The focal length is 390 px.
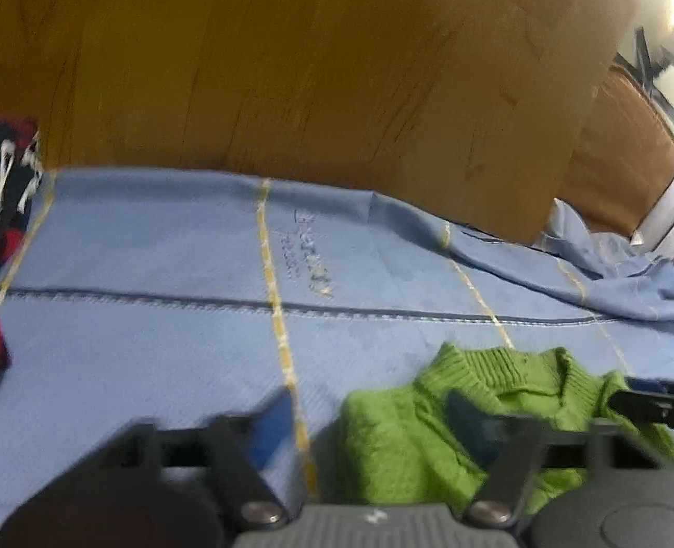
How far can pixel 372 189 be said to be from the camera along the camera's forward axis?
31.5 centimetres

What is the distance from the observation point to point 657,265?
0.46 meters

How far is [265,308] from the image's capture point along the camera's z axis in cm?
18.9

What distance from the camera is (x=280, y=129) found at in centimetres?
25.9

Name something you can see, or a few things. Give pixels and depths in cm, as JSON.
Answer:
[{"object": "blue bedspread", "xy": [158, 271], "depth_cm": 18.3}, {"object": "small green knitted sweater", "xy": [391, 442], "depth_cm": 11.8}, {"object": "wooden headboard", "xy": [314, 78], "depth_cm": 24.2}]

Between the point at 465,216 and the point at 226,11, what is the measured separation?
10.74 inches

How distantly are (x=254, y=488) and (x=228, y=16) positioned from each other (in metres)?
0.25

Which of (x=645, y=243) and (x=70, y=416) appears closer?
(x=70, y=416)

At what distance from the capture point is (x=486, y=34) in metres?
0.24

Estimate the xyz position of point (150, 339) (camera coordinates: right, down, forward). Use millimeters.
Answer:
(-81, 26, 152)

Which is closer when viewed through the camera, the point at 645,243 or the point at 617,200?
the point at 617,200

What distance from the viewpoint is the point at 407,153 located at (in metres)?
0.30

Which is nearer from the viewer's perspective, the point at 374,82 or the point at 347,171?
the point at 374,82

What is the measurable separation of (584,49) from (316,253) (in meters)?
0.31

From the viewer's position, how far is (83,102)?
0.635 ft

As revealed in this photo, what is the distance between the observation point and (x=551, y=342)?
9.87 inches

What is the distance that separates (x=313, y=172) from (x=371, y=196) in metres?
0.05

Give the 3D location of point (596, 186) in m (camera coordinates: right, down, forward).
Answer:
(0.313, -0.114, 0.389)
